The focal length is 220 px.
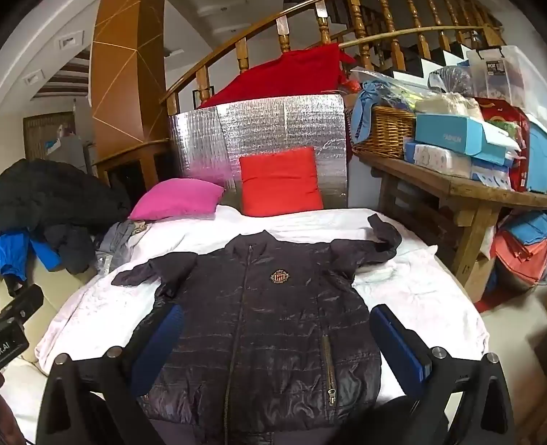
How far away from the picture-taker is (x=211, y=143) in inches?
46.72

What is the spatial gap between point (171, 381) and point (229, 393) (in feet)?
0.362

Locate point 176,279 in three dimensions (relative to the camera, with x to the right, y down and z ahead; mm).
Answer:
(-243, 139, 508)

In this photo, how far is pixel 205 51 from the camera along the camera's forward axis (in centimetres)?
325.7

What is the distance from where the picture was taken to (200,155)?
1212mm

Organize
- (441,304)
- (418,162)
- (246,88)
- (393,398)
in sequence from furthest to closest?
(246,88)
(418,162)
(441,304)
(393,398)

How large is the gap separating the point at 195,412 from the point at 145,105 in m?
1.320

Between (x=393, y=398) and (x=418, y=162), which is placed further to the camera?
(x=418, y=162)

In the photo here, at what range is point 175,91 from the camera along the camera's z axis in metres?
1.106

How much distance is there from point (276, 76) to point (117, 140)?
3.077 feet

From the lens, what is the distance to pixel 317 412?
0.242m

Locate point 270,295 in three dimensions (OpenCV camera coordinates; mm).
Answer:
(-7, 165, 490)

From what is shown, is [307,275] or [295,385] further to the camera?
[307,275]

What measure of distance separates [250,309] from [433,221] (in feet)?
3.016

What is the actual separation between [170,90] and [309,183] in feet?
3.345

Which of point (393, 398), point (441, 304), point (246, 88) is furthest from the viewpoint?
point (246, 88)

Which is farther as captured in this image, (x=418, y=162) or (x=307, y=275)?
(x=418, y=162)

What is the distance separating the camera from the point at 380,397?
0.806 feet

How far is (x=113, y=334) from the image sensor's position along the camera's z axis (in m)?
0.396

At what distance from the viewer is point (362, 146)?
0.872 m

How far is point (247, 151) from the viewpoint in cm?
121.0

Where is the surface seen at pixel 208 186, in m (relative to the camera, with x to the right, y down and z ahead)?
(-0.303, -0.167, 0.997)

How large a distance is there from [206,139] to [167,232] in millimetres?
611
